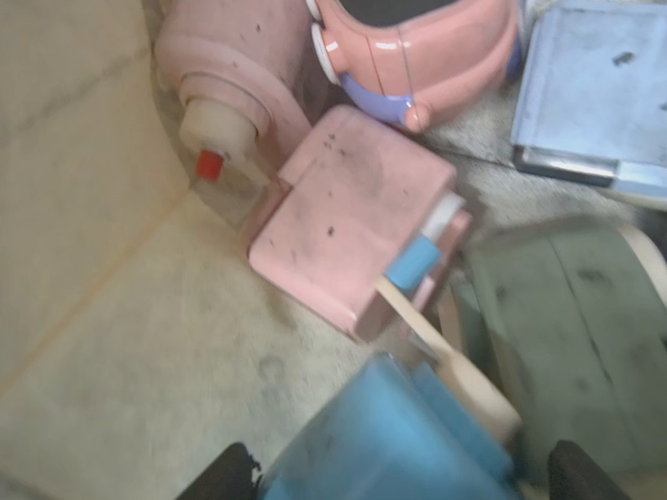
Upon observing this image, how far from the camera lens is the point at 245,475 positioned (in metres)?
0.09

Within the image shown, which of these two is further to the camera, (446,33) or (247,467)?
(446,33)

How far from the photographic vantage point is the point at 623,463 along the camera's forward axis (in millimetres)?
98

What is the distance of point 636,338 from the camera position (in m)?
0.11

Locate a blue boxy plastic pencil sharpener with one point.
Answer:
(388,486)

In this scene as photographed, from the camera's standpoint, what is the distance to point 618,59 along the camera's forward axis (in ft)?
0.41

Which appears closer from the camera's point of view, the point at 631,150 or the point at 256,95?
the point at 631,150

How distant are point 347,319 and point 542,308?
0.220ft

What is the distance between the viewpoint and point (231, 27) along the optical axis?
0.490 feet

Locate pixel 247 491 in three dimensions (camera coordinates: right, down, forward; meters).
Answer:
(-0.019, 0.052, 0.089)

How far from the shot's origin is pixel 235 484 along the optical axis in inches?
3.30

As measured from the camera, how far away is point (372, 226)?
14.5 cm

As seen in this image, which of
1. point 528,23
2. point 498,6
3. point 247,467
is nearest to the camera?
point 247,467

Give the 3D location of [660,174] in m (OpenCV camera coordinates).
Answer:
(0.118, -0.025, 0.123)

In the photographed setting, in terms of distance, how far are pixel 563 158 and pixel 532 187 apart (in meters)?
0.04

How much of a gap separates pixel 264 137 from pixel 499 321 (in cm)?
12.3

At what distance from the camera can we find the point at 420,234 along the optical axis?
14.1cm
